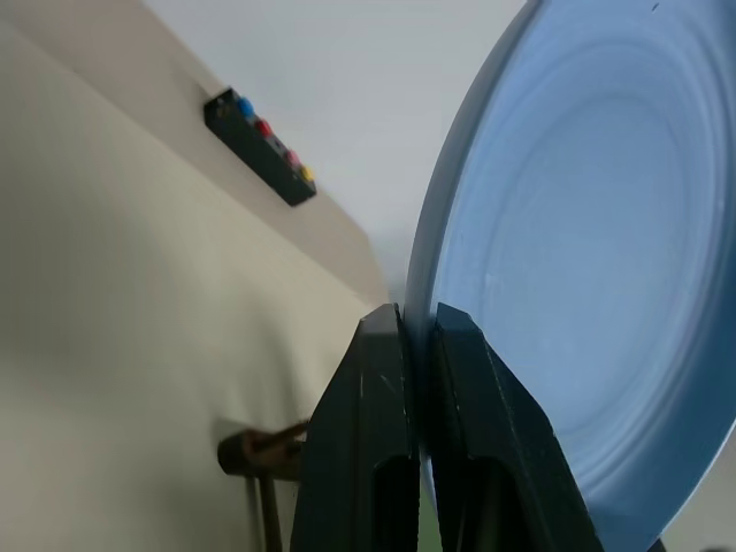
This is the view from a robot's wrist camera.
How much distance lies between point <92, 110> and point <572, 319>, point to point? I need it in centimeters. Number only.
35.9

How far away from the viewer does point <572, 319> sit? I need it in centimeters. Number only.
14.5

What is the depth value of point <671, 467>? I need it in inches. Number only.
7.0

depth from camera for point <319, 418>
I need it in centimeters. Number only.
6.5

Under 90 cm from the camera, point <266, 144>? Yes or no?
yes

